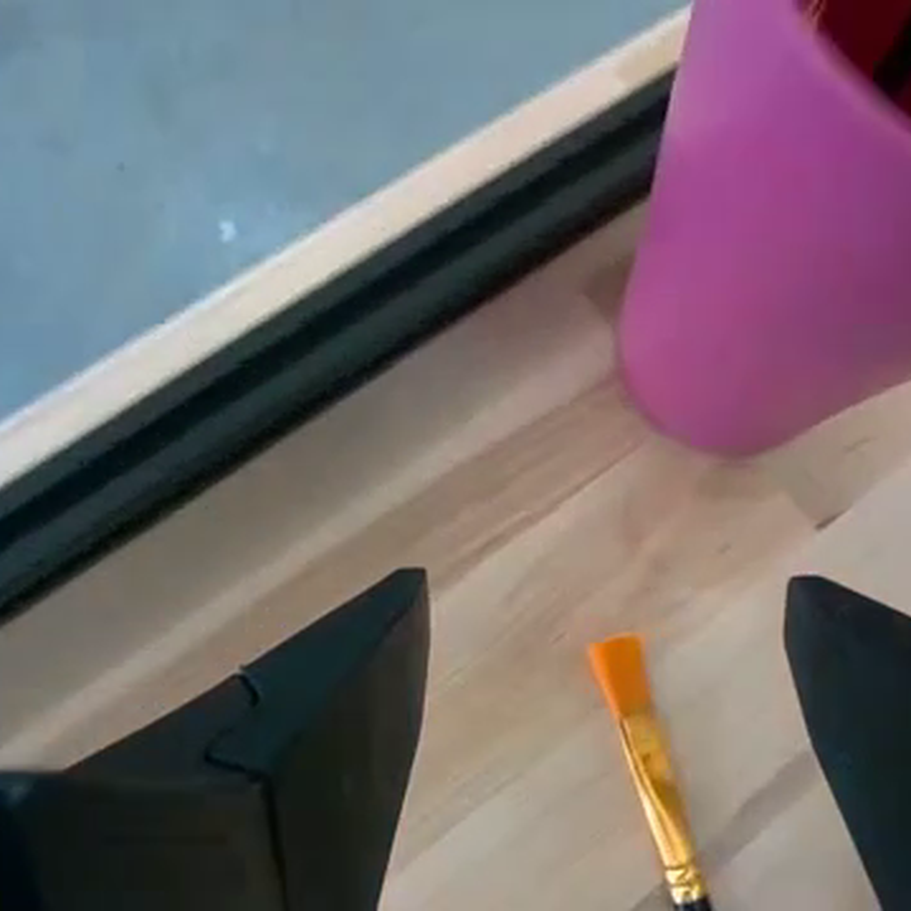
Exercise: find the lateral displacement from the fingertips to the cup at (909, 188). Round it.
right by 3cm
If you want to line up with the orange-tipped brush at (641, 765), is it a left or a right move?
right
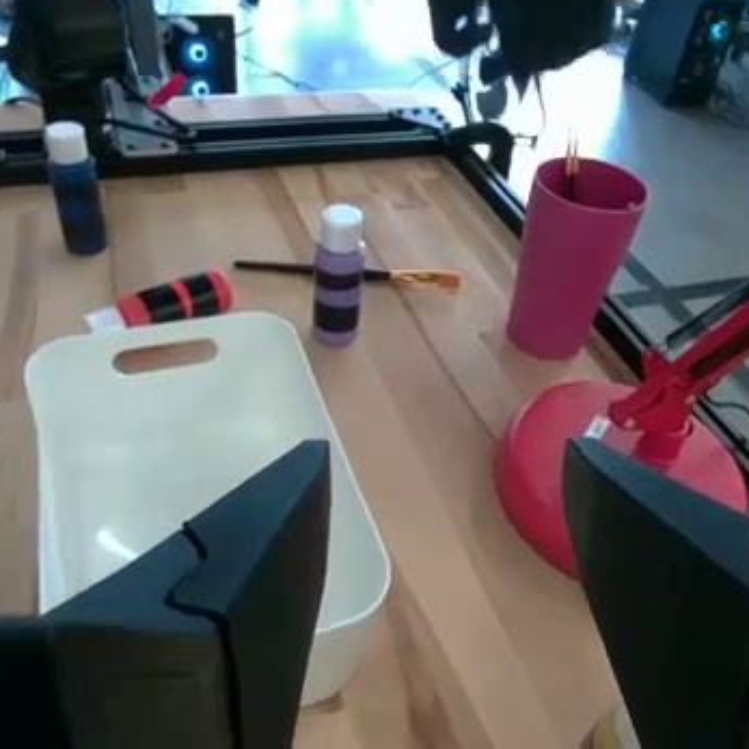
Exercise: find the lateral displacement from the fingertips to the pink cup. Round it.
right by 10cm
